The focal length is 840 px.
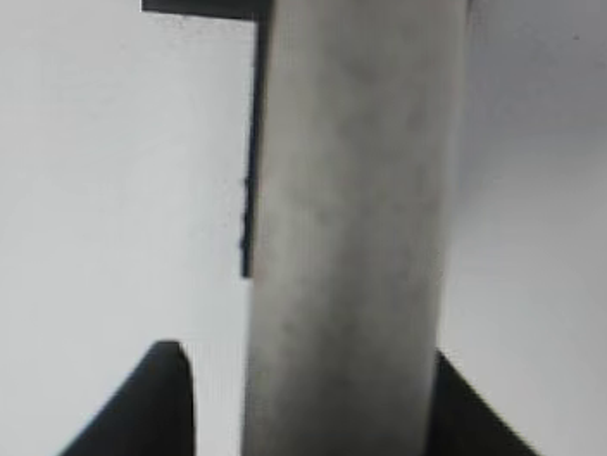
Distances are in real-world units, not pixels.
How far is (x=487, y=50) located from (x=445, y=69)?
5.98 inches

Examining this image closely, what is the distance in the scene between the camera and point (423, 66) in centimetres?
6.4

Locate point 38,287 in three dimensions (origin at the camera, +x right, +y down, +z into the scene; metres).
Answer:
(-0.077, 0.017, 0.245)

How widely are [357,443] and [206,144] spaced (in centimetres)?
15.5

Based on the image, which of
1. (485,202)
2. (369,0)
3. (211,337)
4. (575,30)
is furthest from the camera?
(211,337)

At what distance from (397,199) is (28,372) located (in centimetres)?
22.0

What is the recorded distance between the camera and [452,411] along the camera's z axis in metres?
0.09

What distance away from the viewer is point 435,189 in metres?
0.07

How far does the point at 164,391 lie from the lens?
10.0cm

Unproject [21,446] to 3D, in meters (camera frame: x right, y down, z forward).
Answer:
(-0.093, 0.072, 0.279)

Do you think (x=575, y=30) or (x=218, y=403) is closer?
(x=575, y=30)

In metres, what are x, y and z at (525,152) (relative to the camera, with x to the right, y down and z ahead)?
(0.059, -0.020, 0.225)

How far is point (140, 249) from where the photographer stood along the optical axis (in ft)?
0.78

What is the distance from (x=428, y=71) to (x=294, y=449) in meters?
0.04

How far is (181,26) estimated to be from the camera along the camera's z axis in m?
0.20

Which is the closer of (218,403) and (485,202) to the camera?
(485,202)

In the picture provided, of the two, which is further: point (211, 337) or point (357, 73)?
point (211, 337)

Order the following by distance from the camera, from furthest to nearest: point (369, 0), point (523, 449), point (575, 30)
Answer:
point (575, 30), point (523, 449), point (369, 0)

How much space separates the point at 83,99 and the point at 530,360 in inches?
6.06

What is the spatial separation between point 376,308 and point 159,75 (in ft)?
0.50

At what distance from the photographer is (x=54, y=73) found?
211 mm

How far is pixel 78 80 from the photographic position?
0.21 metres

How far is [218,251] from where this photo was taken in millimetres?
240
